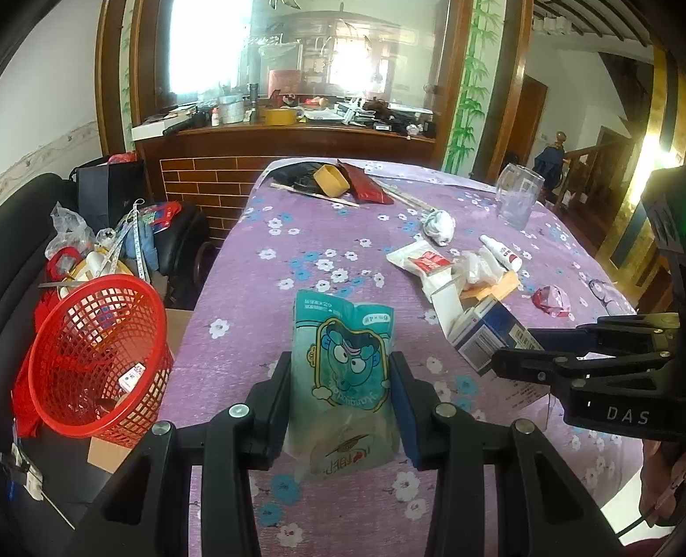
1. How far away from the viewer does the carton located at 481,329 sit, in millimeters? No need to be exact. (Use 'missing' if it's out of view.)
Approx. 149 millimeters.
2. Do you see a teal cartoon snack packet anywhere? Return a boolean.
True
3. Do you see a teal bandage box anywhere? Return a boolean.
False
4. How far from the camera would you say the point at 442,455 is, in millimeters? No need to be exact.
Approx. 60 millimeters.
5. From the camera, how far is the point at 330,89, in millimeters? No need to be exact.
Approx. 864 millimeters.
